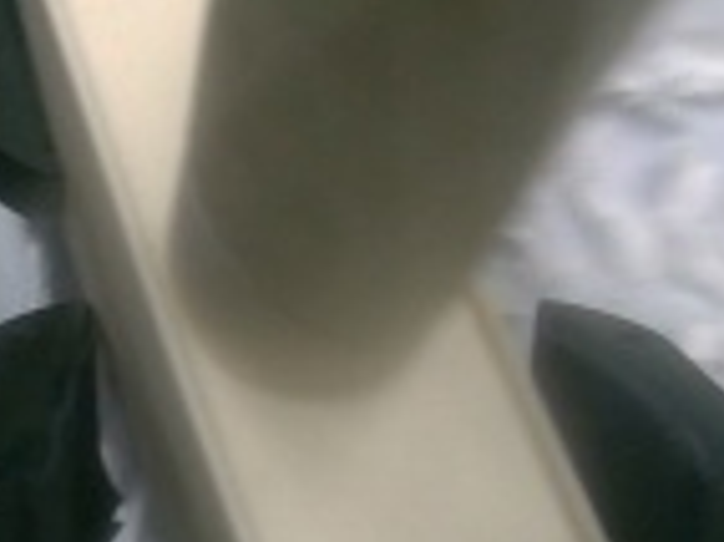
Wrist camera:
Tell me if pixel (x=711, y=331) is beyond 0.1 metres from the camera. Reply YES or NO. YES
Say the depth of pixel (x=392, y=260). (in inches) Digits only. 3.3
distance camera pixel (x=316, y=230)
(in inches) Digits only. 3.3
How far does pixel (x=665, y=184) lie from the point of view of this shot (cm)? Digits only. 26.7
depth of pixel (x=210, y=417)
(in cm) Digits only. 8.6
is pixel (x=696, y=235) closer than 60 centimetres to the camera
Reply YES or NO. YES
